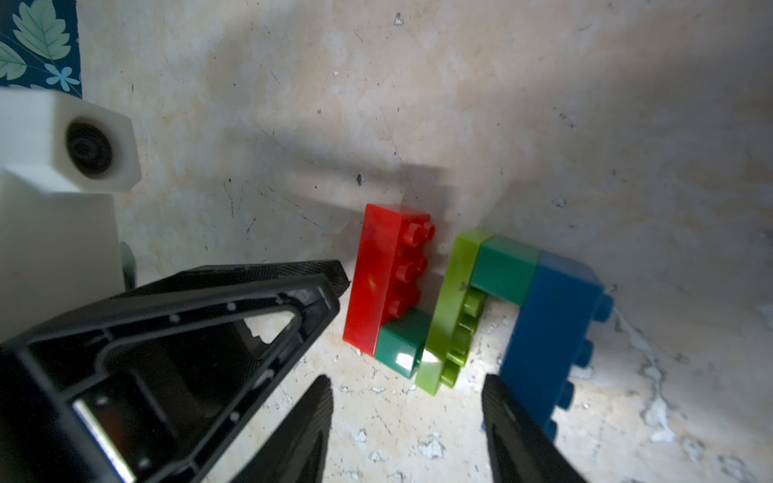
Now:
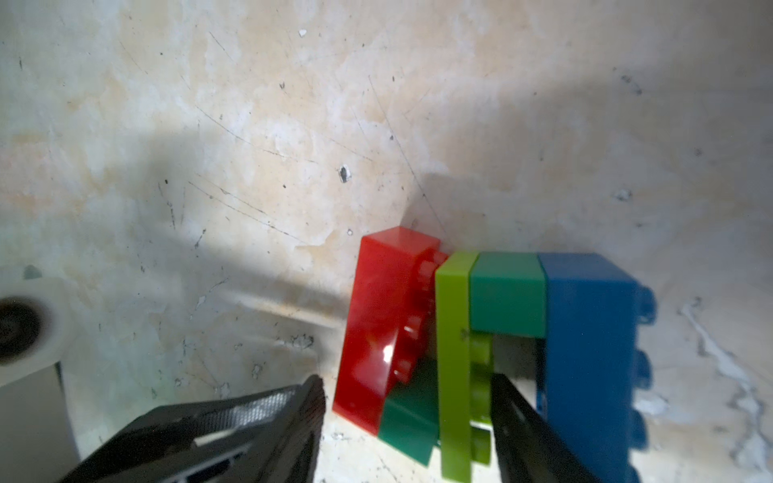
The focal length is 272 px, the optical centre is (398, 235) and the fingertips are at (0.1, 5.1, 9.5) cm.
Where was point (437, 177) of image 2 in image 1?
[426, 184]
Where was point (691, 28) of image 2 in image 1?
[608, 80]
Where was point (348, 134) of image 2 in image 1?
[364, 149]
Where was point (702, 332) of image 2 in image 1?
[618, 313]
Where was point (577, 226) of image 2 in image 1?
[527, 225]
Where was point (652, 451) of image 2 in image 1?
[579, 410]
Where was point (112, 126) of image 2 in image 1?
[194, 137]
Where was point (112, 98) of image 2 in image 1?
[196, 115]
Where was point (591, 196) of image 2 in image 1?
[537, 203]
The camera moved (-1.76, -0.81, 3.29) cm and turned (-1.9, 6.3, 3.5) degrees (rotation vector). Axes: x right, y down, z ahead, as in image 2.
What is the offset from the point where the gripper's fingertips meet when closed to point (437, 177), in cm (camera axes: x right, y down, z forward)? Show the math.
Match in image 1: (426, 184)
Lens distortion: small
Without the rotation = (426, 184) rotated by (1.9, -6.3, -3.5) degrees = (393, 174)
Disparity in x = 393 - 437 = -44 px
Pixels from centre = 393 - 398 = -5 px
Depth = (focal length · move right - pixels from centre · move ahead) / disparity = (272 · (-1.76) - (-5) · 3.29) / (-44) = (-478.72 - (-16.45)) / (-44) = -462.27 / (-44) = 10.5 cm
Right of the camera = (x - centre x) · depth / focal length = (437 - 398) · 10.5 / 272 = 1.5 cm
Down from the camera = (y - centre y) · depth / focal length = (177 - 235) · 10.5 / 272 = -2.2 cm
Offset = (right, down, depth) - fingertips = (1.5, -2.2, 10.5) - (0.1, 5.1, 9.5) = (1.4, -7.3, 1.0) cm
Between the fingers? no
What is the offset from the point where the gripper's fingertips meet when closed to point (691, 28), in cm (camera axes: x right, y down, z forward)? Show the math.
Match in image 1: (608, 80)
Lens distortion: small
Without the rotation = (608, 80) rotated by (1.9, -6.3, -3.5) degrees = (558, 69)
Disparity in x = 558 - 691 = -133 px
Pixels from centre = 558 - 398 = 160 px
Depth = (focal length · move right - pixels from centre · move ahead) / disparity = (272 · (-1.76) - 160 · 3.29) / (-133) = (-478.72 - 526.4) / (-133) = -1005.12 / (-133) = 7.6 cm
Right of the camera ≈ 8.3 cm
Down from the camera ≈ -5.5 cm
Offset = (right, down, depth) - fingertips = (8.3, -5.5, 7.6) - (0.1, 5.1, 9.5) = (8.2, -10.6, -1.9) cm
Between the fingers? no
